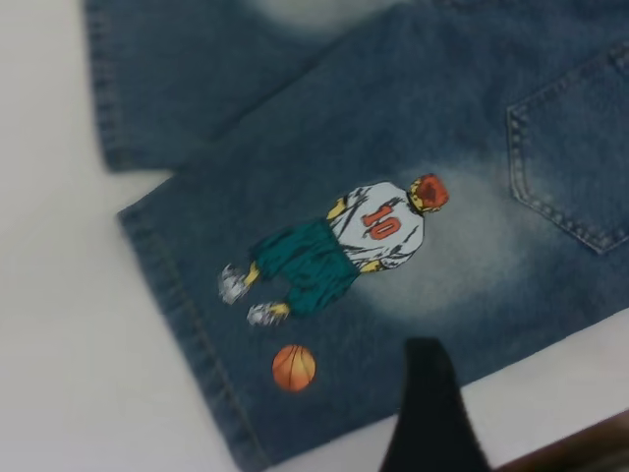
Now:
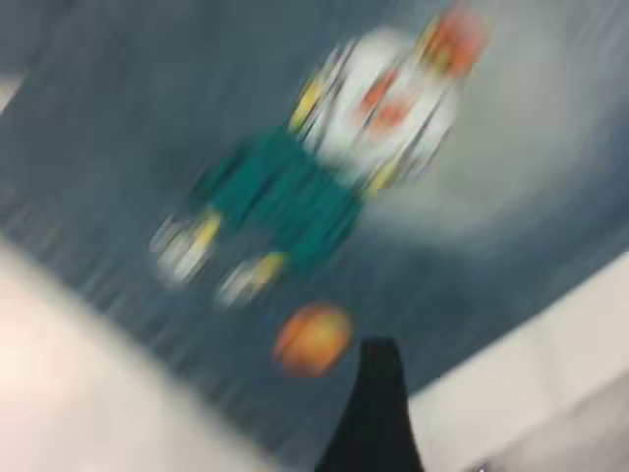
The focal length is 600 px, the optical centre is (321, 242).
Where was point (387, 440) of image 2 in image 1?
on the gripper
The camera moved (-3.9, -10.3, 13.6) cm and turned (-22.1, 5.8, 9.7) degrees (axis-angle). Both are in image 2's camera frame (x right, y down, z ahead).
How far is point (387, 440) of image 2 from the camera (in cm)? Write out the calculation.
In image 1: it moves with the camera, so can't triangulate
Depth ≈ 8.8 cm
